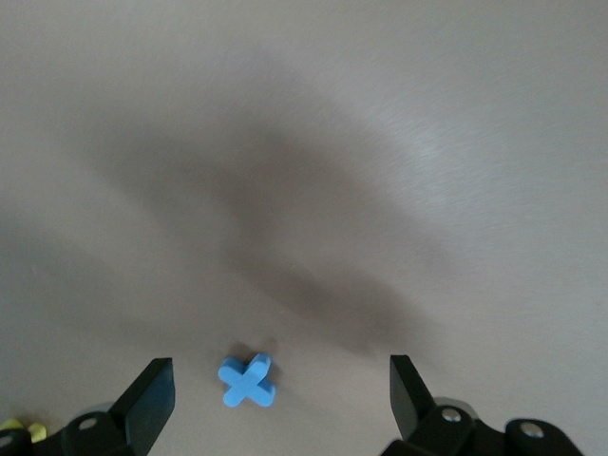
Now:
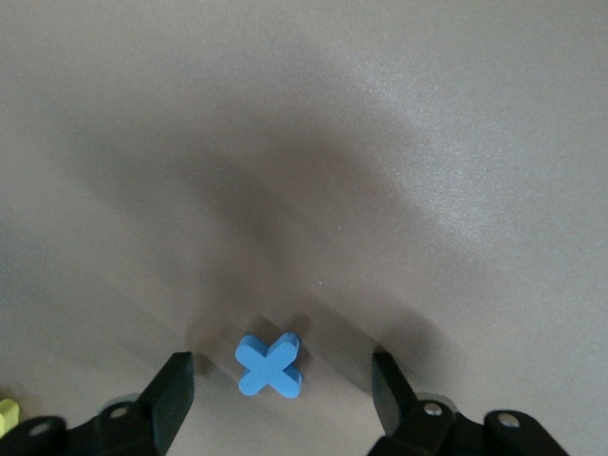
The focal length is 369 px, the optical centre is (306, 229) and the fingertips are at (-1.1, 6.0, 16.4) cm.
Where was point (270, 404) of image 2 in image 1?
[250, 412]
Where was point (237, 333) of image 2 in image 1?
[219, 356]
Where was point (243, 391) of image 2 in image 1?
[227, 403]
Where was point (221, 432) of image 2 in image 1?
[213, 438]
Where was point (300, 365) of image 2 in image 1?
[273, 378]
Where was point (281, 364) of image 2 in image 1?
[255, 380]
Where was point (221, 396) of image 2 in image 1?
[210, 408]
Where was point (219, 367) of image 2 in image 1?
[207, 384]
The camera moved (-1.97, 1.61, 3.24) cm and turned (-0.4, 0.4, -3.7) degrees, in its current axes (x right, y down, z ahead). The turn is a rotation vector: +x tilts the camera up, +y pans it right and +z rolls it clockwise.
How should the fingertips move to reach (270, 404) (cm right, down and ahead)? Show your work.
Match in image 1: (250, 412)
Lens distortion: small
Corrected for the turn = (250, 412) rotated by (0.4, -0.4, 3.7) degrees = (236, 405)
Disparity in x = 236 − 270 = -34 px
Pixels from centre = 236 − 306 = -70 px
Depth = (focal length × move right − pixels from centre × move ahead) / disparity = (369 × (-1.97) − (-70) × 3.24) / (-34) = (-726.93 − (-226.8)) / (-34) = -500.13 / (-34) = 14.7 cm
Right of the camera = (x − centre x) × depth / focal length = (270 − 306) × 14.7 / 369 = -1.4 cm
Down from the camera = (y − centre y) × depth / focal length = (404 − 229) × 14.7 / 369 = 7.0 cm
Offset = (right, down, depth) − fingertips = (-1.4, 7.0, 14.7) − (-1.1, 6.0, 16.4) = (-0.3, 1.0, -1.7) cm
Is that point where the fingertips would close? yes
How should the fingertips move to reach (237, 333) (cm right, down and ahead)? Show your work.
Match in image 1: (219, 356)
Lens distortion: small
Corrected for the turn = (219, 356) rotated by (0.4, -0.4, 3.7) degrees = (209, 347)
Disparity in x = 209 − 237 = -28 px
Pixels from centre = 209 − 306 = -97 px
Depth = (focal length × move right − pixels from centre × move ahead) / disparity = (369 × (-1.97) − (-97) × 3.24) / (-28) = (-726.93 − (-314.28)) / (-28) = -412.65 / (-28) = 14.7 cm
Right of the camera = (x − centre x) × depth / focal length = (237 − 306) × 14.7 / 369 = -2.7 cm
Down from the camera = (y − centre y) × depth / focal length = (333 − 229) × 14.7 / 369 = 4.1 cm
Offset = (right, down, depth) − fingertips = (-2.7, 4.1, 14.7) − (-1.1, 6.0, 16.4) = (-1.6, -1.9, -1.7) cm
Is that point where the fingertips would close? no
